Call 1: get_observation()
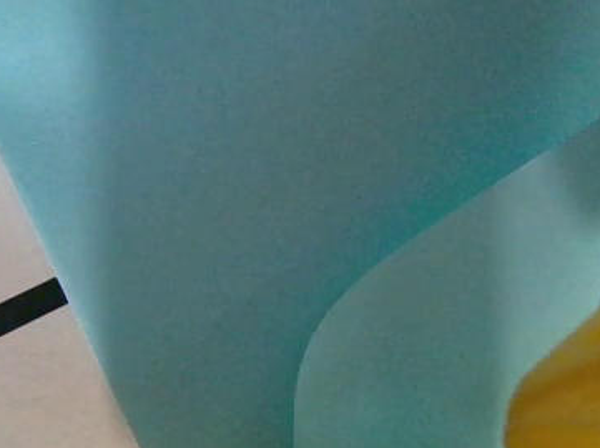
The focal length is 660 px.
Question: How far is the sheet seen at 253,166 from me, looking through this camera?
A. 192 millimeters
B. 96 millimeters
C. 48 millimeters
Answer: B

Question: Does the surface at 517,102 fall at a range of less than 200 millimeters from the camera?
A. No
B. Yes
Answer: B

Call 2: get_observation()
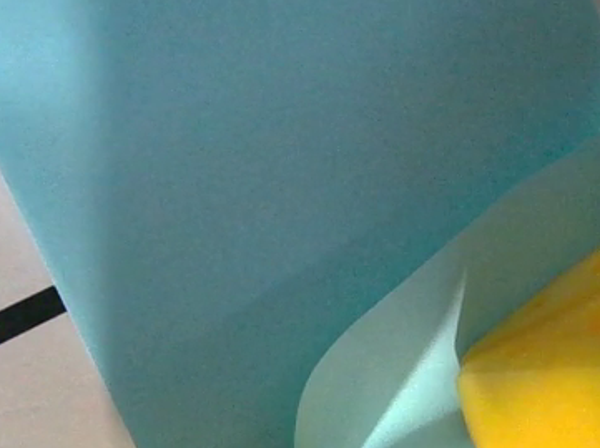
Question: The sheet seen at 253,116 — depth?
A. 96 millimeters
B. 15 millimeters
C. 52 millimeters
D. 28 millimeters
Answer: A

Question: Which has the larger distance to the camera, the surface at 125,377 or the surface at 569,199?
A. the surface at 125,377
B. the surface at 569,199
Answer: B

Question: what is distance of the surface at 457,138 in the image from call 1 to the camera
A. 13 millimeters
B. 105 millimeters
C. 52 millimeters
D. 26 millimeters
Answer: B

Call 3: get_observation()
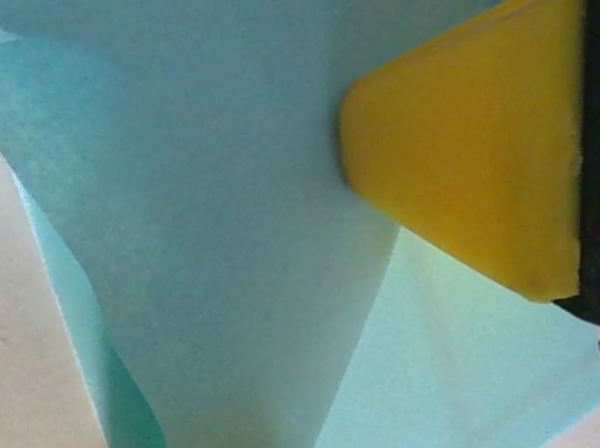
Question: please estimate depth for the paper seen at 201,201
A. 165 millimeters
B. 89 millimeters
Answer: B

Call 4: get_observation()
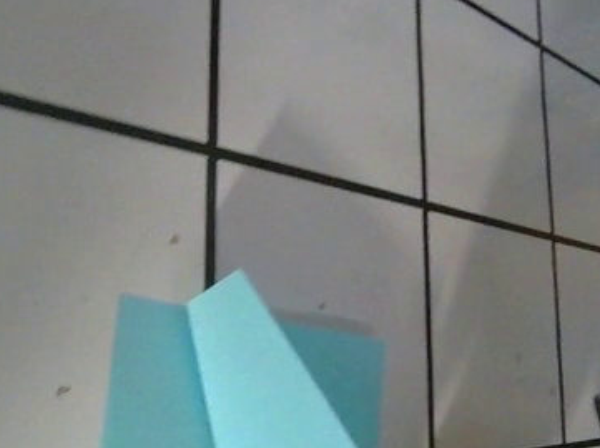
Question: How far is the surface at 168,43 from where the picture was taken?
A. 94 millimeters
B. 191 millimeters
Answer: B

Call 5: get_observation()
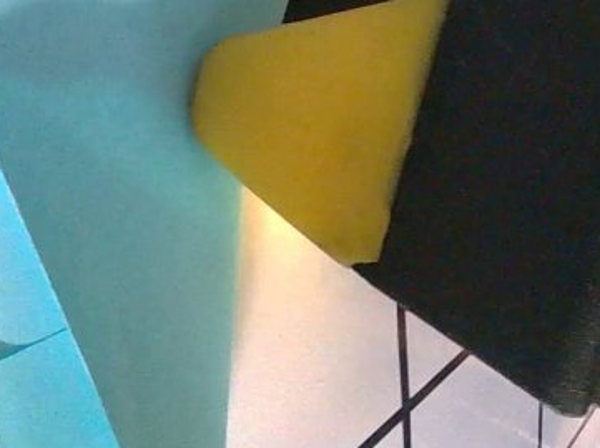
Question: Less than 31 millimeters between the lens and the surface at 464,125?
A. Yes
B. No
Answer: B

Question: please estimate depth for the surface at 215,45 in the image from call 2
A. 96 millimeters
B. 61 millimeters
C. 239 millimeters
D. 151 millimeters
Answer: A

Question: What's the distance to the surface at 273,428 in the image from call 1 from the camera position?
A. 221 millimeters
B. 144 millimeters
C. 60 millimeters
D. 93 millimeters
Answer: D

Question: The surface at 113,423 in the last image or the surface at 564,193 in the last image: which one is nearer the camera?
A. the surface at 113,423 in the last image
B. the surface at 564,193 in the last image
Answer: B

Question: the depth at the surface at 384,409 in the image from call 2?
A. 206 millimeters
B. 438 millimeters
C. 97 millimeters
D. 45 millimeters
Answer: C

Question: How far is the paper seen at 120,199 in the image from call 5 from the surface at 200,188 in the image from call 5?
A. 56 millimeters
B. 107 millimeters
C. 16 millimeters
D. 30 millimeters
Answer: C

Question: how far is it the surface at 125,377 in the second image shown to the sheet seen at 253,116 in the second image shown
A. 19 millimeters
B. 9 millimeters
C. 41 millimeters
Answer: C

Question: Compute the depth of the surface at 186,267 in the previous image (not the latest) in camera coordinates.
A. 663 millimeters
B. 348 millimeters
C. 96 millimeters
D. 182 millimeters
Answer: D

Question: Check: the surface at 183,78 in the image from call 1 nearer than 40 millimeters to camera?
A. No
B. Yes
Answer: A

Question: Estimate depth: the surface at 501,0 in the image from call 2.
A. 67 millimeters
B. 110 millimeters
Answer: B

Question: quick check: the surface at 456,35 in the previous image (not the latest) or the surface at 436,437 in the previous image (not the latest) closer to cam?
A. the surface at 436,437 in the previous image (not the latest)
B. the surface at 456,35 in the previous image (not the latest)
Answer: A

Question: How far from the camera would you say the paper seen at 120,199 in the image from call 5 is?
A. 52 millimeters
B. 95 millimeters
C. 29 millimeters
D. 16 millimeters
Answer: B

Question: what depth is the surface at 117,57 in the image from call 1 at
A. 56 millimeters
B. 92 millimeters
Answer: B

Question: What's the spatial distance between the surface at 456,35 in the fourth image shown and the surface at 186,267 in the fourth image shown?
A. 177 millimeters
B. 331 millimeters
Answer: A

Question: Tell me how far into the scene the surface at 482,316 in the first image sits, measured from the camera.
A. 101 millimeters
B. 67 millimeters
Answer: A

